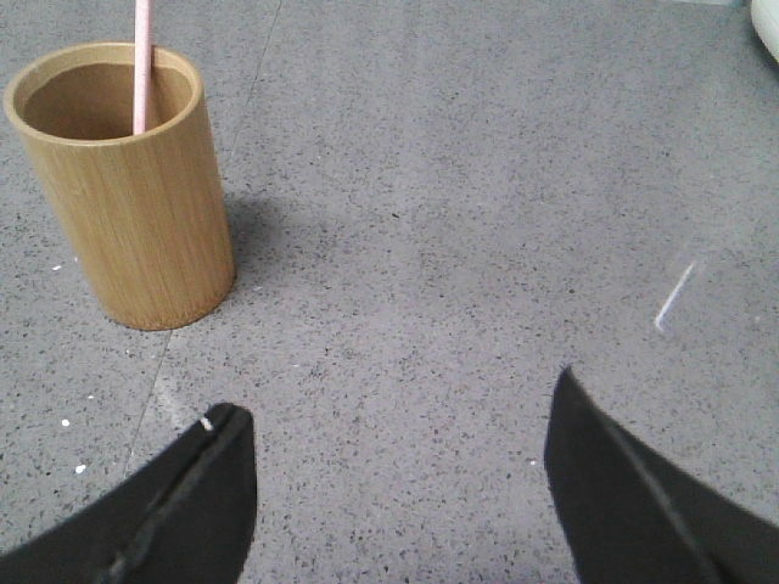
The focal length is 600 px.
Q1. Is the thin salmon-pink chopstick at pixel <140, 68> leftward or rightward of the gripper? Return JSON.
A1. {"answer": "left"}

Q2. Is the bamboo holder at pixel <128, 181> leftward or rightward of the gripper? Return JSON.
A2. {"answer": "left"}

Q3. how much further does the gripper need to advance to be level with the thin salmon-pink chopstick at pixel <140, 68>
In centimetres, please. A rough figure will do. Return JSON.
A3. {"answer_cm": 20}

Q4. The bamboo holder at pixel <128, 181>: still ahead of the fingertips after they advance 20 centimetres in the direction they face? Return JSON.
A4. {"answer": false}

